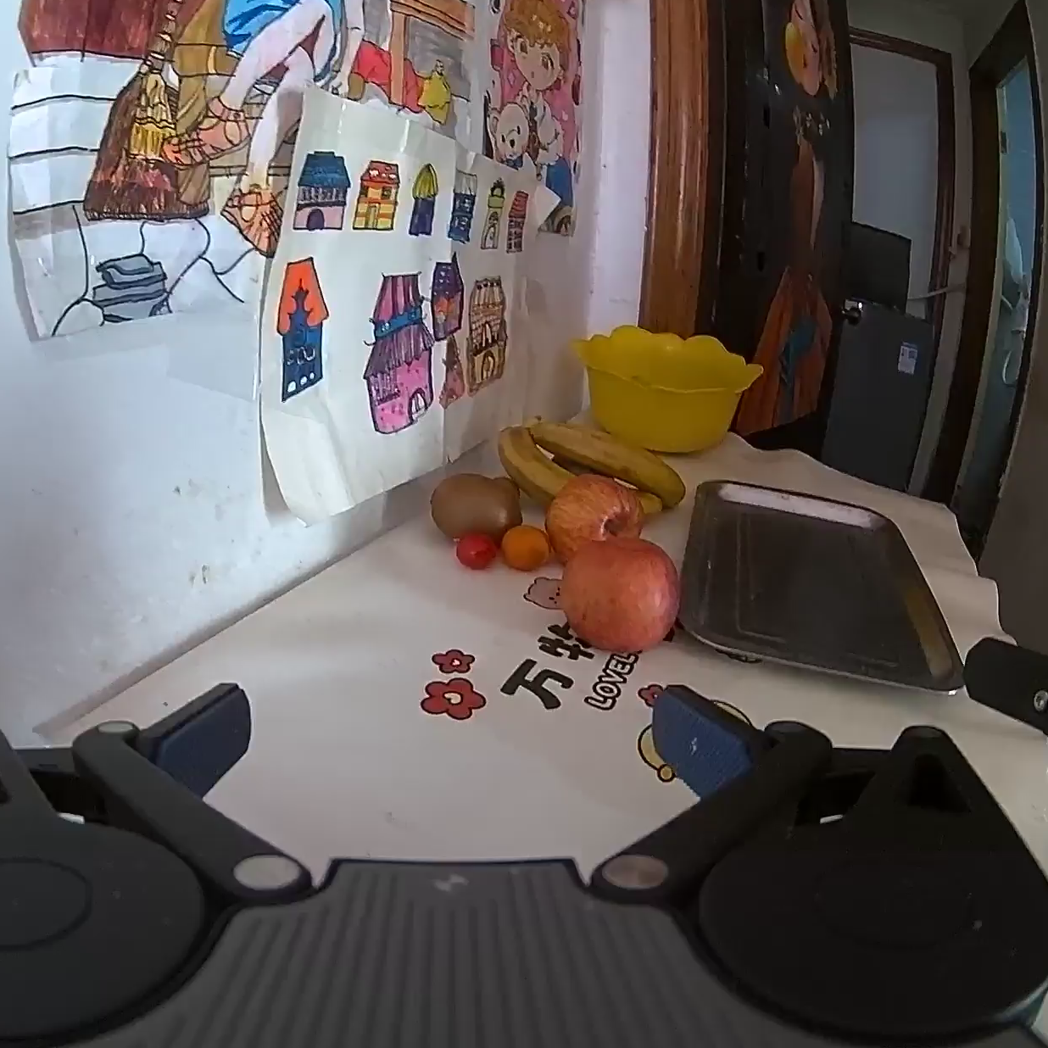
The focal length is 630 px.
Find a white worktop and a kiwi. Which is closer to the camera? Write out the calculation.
White worktop: at (362, 764), depth ≈ 26.0 cm
Kiwi: at (474, 505), depth ≈ 43.6 cm
Depths: 26.0 < 43.6
Answer: white worktop
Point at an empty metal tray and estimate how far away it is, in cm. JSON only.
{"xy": [803, 586], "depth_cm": 41.7}
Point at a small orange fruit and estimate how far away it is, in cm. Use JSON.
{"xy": [525, 548], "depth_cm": 42.2}
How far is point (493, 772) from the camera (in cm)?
26.2
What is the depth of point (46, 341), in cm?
20.6
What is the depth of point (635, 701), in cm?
30.6
